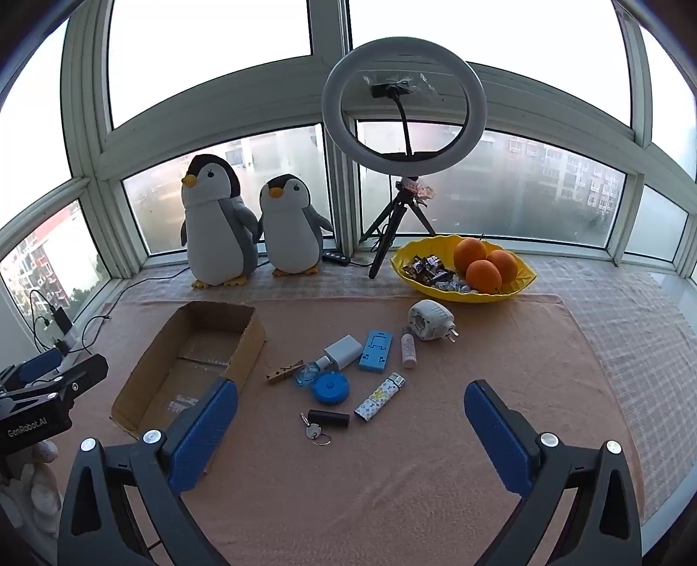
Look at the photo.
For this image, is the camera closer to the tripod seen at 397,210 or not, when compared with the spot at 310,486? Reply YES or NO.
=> NO
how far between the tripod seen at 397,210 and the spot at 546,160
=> Roughly 446 mm
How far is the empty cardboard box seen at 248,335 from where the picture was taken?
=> Roughly 371 mm
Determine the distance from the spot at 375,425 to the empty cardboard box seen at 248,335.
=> Roughly 216 mm
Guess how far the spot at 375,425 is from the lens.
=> Roughly 311 mm
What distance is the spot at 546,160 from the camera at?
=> Roughly 474 mm
